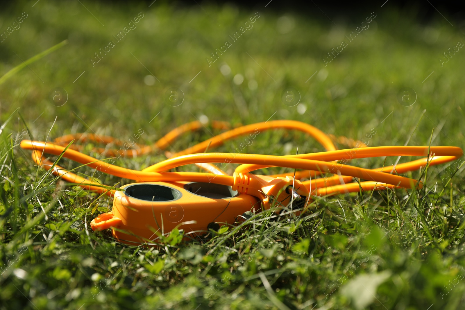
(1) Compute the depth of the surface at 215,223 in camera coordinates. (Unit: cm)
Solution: 47.6 centimetres from the camera.
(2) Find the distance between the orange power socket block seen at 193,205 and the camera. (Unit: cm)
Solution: The orange power socket block seen at 193,205 sits about 46.5 centimetres away.
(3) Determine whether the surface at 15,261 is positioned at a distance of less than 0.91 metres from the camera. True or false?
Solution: true
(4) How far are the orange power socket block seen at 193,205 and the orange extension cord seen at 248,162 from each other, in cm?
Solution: My estimate is 7.0 centimetres.
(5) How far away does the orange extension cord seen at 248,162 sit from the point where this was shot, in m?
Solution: Its depth is about 0.486 metres.
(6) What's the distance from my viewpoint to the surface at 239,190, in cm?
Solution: The camera is 50.0 centimetres from the surface at 239,190.
